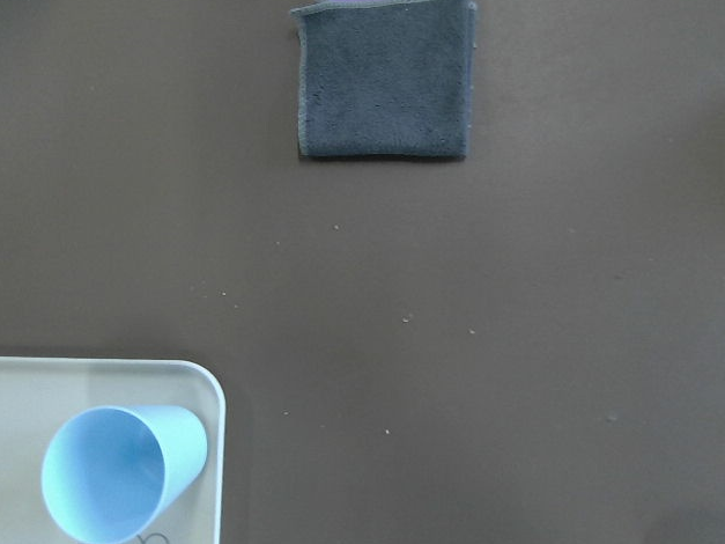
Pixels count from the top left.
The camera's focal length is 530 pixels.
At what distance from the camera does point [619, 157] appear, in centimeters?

I'd estimate 37.1 cm.

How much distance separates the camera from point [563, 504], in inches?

About 13.7 in.

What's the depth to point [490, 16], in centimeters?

39.5 cm from the camera.

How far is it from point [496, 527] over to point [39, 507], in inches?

approx 12.8 in

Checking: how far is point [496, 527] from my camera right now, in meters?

Depth: 0.352 m.

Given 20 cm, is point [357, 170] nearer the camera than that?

no

